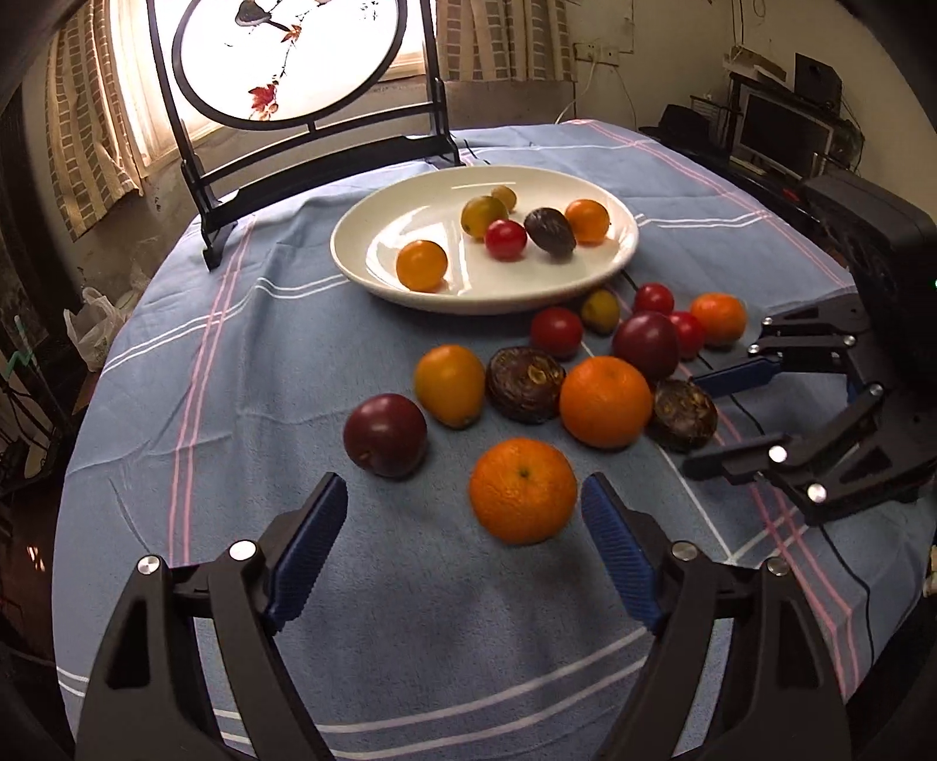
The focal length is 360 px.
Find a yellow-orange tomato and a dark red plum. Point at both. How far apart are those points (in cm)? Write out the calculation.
Yellow-orange tomato: pixel (450, 385), depth ≈ 16.9 cm
Dark red plum: pixel (385, 435), depth ≈ 15.0 cm
Difference in the image plane ≈ 3.4 cm
Depth difference = 16.9 - 15.0 = 1.9 cm
Straight-line distance = sqrt(difference in the image plane^2 + depth difference^2) = sqrt(3.4^2 + 1.9^2) = 3.9 cm
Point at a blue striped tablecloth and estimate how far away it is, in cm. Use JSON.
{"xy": [246, 375], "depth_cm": 20.3}
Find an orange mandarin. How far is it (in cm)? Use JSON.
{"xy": [523, 490], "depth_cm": 12.8}
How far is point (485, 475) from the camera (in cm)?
13.5
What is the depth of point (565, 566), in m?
0.132
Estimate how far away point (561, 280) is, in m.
0.246
